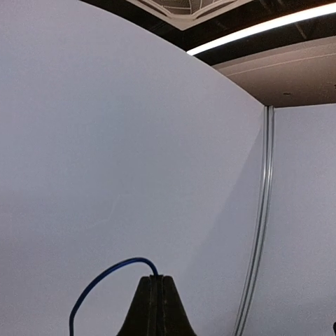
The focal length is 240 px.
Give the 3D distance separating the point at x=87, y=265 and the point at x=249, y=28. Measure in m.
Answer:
That's roughly 2.107 m.
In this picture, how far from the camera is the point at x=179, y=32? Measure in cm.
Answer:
About 267.1 cm from the camera.
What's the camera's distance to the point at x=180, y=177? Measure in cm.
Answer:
50.9 cm from the camera.
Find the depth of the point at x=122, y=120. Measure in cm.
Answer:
The camera is 40.6 cm from the point at x=122, y=120.
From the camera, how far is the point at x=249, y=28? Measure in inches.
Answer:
Around 68.2 in.
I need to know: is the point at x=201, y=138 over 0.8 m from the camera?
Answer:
No
